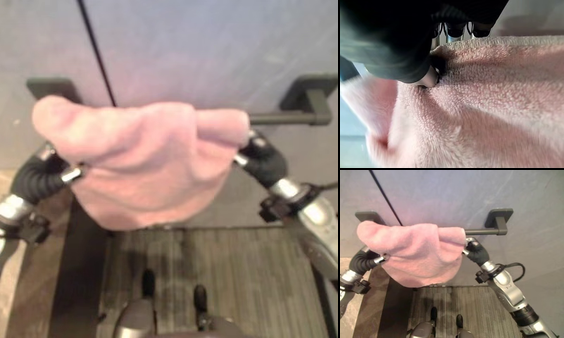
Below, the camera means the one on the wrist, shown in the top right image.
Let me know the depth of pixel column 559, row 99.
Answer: Approximately 4.5 in.
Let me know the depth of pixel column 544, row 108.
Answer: Approximately 4.5 in.
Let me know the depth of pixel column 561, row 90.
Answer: Approximately 4.6 in.
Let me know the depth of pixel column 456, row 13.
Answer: Approximately 3.0 in.
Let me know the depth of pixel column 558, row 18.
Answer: Approximately 5.7 in.
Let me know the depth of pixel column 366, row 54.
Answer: Approximately 2.0 in.
